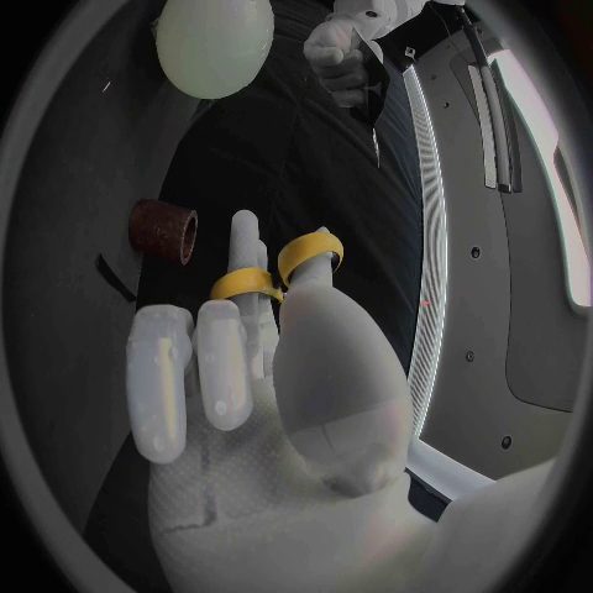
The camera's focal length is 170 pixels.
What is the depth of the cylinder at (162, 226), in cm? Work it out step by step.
True size ≈ 7.7 cm
Edge pixels: (155, 257), (169, 204)
Size in the image = √((169 − 155)² + (257 − 204)²) = 55 px
Distance = focal length × true size / size in the image = 170 × 7.7 / 55 = 23.8 cm
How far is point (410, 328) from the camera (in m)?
1.193
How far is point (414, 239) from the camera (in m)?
1.157
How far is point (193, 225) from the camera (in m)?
0.278
